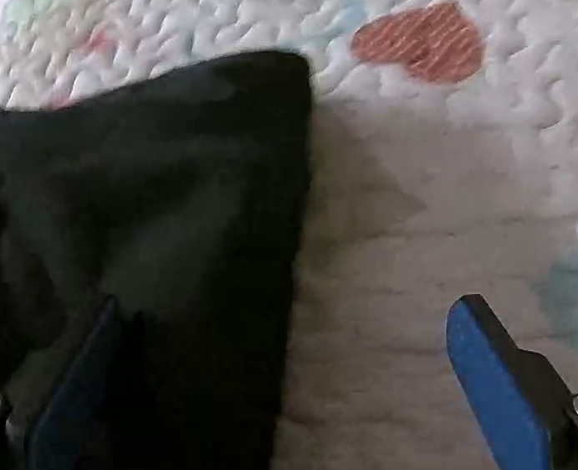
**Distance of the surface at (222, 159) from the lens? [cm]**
14.5

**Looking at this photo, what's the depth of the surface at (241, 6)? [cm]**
26.5

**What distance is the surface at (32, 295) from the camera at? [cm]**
15.0

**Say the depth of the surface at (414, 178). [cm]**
19.1

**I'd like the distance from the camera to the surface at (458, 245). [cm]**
17.4

